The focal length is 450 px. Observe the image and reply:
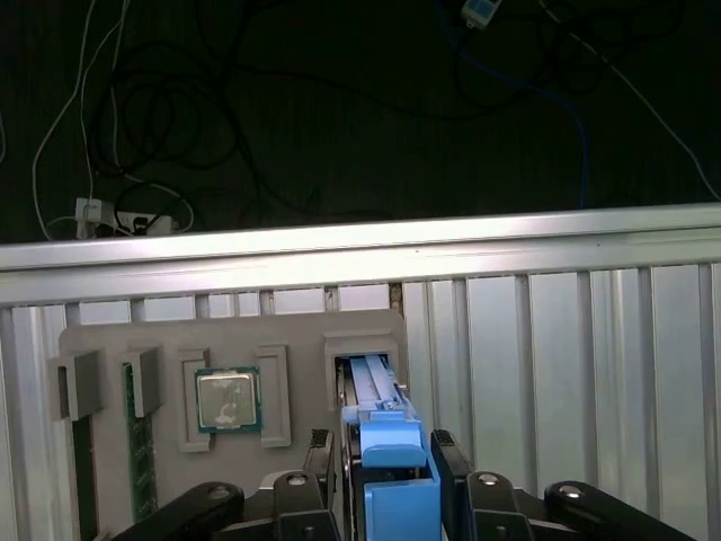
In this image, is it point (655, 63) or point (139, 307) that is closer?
point (139, 307)

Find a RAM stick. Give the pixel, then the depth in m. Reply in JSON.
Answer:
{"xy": [138, 451], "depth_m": 0.251}

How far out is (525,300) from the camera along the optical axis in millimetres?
281

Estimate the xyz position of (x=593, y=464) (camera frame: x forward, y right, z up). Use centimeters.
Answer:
(28.5, 15.0, -12.2)

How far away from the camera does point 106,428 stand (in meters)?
0.266

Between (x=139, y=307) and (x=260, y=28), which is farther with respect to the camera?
(x=260, y=28)

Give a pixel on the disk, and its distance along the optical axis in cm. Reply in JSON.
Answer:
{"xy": [392, 484], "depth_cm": 11.8}

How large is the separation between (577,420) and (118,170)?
1146 millimetres

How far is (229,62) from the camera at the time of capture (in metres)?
1.090

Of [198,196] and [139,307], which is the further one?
[198,196]

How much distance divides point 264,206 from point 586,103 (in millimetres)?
856

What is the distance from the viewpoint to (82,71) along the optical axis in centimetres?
109.0

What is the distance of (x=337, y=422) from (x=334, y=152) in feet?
3.022

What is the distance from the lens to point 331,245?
0.276 m

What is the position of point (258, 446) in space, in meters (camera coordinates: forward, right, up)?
(0.269, -0.062, -0.103)

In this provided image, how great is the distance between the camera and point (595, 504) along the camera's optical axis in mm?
99

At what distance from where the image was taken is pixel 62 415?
0.245 meters

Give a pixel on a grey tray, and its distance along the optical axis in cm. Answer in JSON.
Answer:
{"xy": [300, 337], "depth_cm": 26.9}

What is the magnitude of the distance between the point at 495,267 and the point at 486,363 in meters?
0.061

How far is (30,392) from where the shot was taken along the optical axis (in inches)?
10.73

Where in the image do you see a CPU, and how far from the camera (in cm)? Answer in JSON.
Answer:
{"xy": [228, 400], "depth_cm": 25.6}
